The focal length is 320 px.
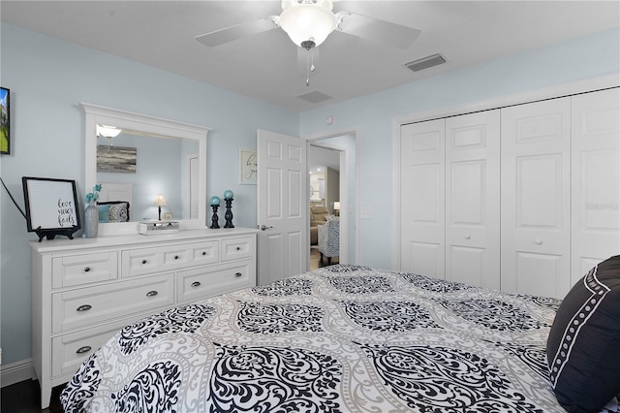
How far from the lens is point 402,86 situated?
3.35 m

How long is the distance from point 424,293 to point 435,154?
188 centimetres

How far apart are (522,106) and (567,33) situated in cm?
55

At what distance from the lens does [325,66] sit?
2857 mm

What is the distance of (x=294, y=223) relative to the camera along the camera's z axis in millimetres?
4055

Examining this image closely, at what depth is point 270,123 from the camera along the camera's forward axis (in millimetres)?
4004

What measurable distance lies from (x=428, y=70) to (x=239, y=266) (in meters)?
2.59

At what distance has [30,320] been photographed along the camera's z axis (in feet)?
7.52

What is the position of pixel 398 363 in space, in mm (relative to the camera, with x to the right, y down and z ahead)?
(269, 475, 958)

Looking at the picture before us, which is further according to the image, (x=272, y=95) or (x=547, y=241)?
(x=272, y=95)

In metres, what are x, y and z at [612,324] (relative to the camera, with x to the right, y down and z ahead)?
(0.69, 0.27, 0.72)

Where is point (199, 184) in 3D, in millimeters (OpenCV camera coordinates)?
(-1144, -225, 3250)

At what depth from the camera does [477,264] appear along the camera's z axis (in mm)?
2908

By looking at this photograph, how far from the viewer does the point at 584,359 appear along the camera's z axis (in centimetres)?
75

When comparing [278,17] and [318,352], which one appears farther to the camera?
[278,17]

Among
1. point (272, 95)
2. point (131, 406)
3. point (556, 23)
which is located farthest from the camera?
point (272, 95)

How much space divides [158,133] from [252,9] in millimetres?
1539

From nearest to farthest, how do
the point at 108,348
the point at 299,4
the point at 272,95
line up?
1. the point at 108,348
2. the point at 299,4
3. the point at 272,95

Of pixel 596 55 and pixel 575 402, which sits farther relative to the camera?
pixel 596 55

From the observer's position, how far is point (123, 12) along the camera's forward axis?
2.06m

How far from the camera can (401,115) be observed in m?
3.36

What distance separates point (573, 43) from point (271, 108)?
2964 millimetres

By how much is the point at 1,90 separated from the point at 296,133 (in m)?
2.93
